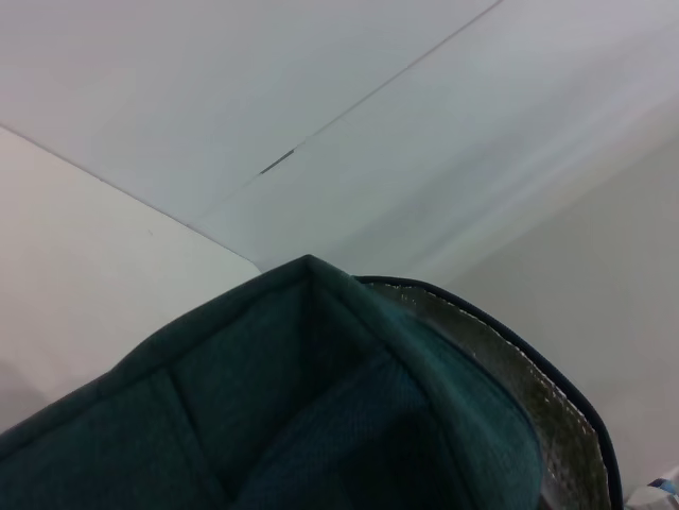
Question: How far does the camera sit from the spot at 509,276?
A) 1.72 m B) 4.07 m C) 2.65 m
Answer: A

Question: Depth of the spot at 494,44 from the viewer?
A) 0.16 m B) 0.73 m C) 0.34 m D) 1.55 m
Answer: B

Question: Between the spot at 520,199 and the spot at 506,89, how far is it?
A) 0.31 m B) 0.55 m
Answer: B

Question: Taking depth into account, what's the distance between the spot at 492,272 and the spot at 509,276?
A) 0.04 m B) 0.19 m C) 0.12 m D) 0.07 m
Answer: A

Question: Between the spot at 494,44 and the spot at 146,122, how far is it?
A) 1.12 m B) 0.57 m C) 0.80 m D) 0.41 m
Answer: D

Question: Now determine: the spot at 492,272 or the spot at 520,199, which is farther from the camera?
A) the spot at 520,199 B) the spot at 492,272
Answer: B

Question: Depth of the spot at 146,122 from the viewer?
A) 1.02 m B) 1.95 m C) 0.53 m
Answer: C

